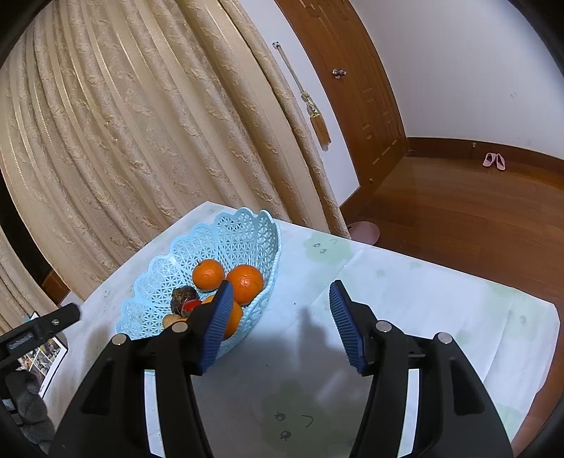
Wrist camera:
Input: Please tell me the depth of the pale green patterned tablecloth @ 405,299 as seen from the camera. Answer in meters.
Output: about 0.136 m
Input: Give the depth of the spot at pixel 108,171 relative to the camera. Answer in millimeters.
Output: about 589 mm
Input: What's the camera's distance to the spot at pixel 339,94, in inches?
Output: about 47.4 in
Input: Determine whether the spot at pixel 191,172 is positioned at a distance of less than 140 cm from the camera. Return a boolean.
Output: true
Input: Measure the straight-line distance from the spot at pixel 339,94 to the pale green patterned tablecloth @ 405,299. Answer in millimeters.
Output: about 1473 mm
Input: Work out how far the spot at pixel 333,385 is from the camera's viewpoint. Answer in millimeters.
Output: about 111 mm
